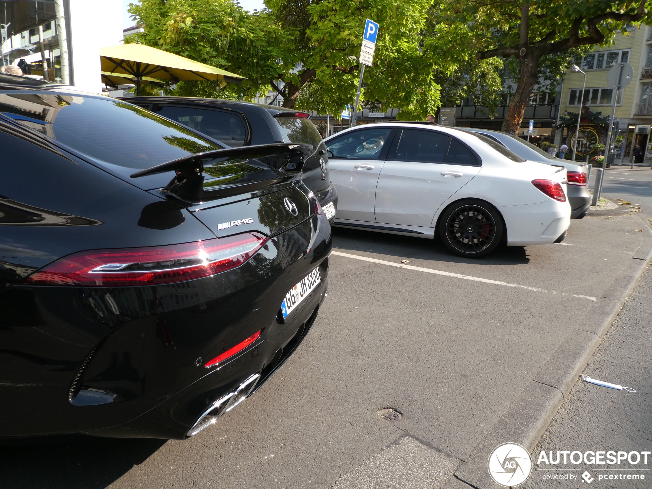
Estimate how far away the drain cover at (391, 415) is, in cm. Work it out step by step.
Endpoints: (378, 410), (400, 420)
True size ≈ 12.9 cm
Apparent size = sqrt((400 - 378)^2 + (420 - 410)^2) = 24 px
Focal length ≈ 480 px
Depth = focal length * true size / apparent size = 480 * 12.9 / 24 = 258.0 cm
